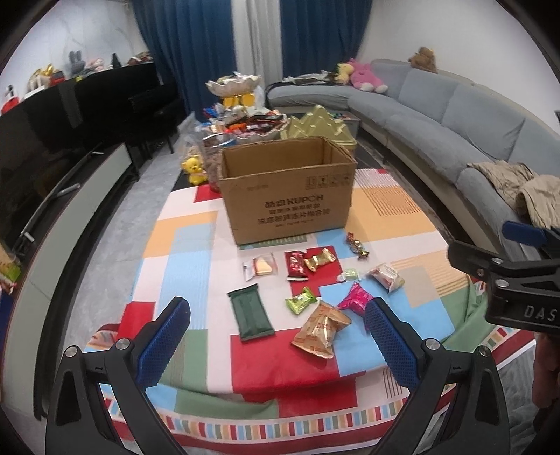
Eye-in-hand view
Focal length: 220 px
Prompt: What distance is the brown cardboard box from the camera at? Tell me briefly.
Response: The depth is 34.4 centimetres.

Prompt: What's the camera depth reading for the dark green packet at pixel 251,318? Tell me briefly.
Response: Approximately 31.3 centimetres.

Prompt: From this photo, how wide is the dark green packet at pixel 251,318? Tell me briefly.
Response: Close to 4.8 centimetres.

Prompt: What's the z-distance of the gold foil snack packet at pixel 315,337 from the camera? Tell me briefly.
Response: It's about 26.6 centimetres away.

